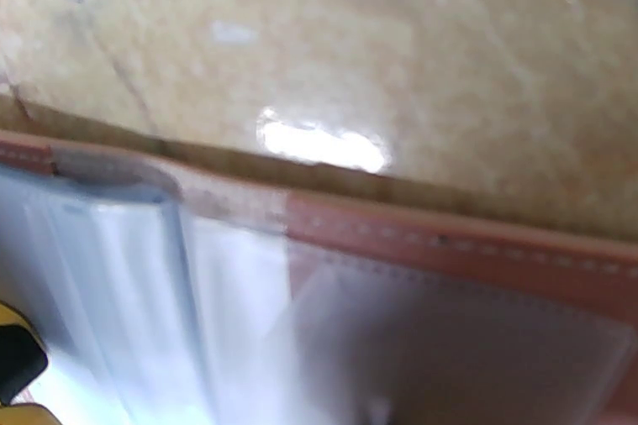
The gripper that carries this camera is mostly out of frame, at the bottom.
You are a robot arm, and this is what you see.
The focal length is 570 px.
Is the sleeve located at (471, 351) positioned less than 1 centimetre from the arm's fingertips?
no
